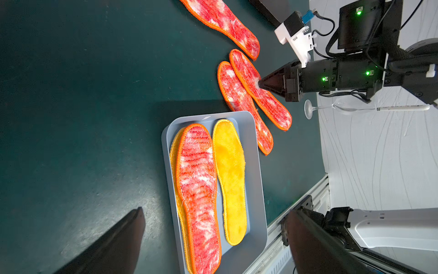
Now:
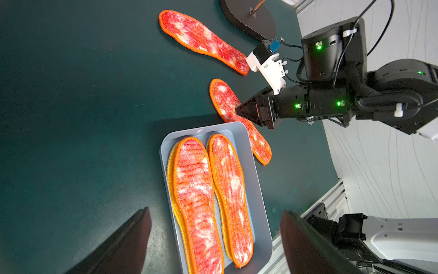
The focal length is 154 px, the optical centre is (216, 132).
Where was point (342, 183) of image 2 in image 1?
[327, 177]
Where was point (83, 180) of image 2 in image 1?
[72, 165]
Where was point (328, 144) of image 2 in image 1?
[320, 140]
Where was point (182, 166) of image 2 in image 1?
[187, 155]
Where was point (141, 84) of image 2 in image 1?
[143, 55]
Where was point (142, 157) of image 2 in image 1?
[142, 142]
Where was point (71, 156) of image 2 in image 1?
[57, 136]
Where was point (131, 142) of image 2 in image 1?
[130, 124]
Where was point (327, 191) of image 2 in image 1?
[314, 185]
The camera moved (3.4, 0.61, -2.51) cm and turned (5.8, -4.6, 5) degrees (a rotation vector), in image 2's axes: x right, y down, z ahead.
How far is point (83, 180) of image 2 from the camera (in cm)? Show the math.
In image 1: (72, 165)
Lens distortion: small
Without the rotation = (72, 165) rotated by (-5.8, 4.6, -5) degrees = (94, 190)
Parallax in x = 94 - 83 = 11 px
Pixels from centre = 94 - 216 = -122 px
Depth = (focal length × move right - pixels from centre × move ahead) / parallax = (154 × 3.4 - (-122) × (-2.51)) / 11 = (523.6 - 306.22) / 11 = 217.38 / 11 = 19.8 cm
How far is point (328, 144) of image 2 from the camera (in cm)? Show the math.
In image 1: (320, 140)
Lens distortion: small
Without the rotation = (320, 140) rotated by (-5.8, 4.6, -5) degrees = (341, 146)
Parallax in x = 341 - 328 = 13 px
Pixels from centre = 341 - 216 = 125 px
Depth = (focal length × move right - pixels from centre × move ahead) / parallax = (154 × 3.4 - 125 × (-2.51)) / 13 = (523.6 - (-313.75)) / 13 = 837.35 / 13 = 64.4 cm
